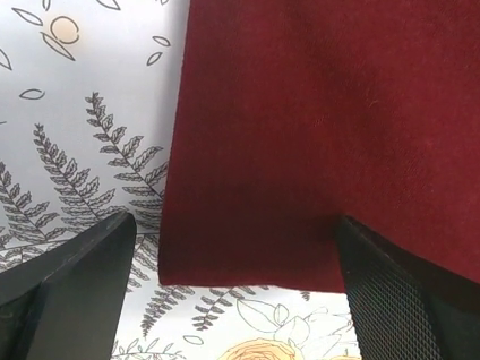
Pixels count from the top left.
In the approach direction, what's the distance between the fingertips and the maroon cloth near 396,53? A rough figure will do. 2 centimetres.
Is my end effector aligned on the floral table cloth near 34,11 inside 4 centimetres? No.
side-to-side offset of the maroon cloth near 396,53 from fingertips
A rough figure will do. Right by 5 centimetres.
